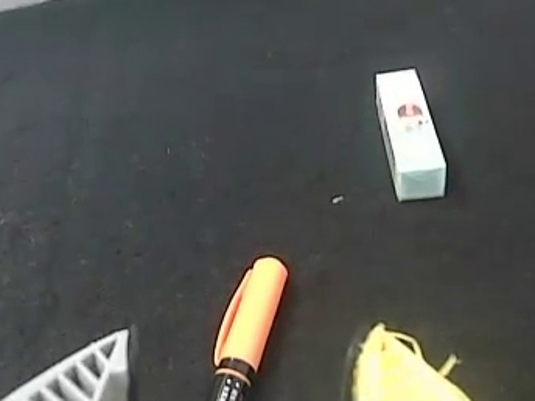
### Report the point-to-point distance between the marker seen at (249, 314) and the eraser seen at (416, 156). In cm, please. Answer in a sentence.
The actual distance between the marker seen at (249, 314) and the eraser seen at (416, 156) is close to 8.5 cm.

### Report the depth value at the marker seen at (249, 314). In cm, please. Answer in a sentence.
In this image, the depth of the marker seen at (249, 314) is roughly 23.0 cm.

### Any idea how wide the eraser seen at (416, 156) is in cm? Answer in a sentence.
The real-world width of the eraser seen at (416, 156) is close to 1.8 cm.

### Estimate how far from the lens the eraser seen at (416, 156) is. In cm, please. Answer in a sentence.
The distance between the camera and the eraser seen at (416, 156) comes out to 25.5 cm.

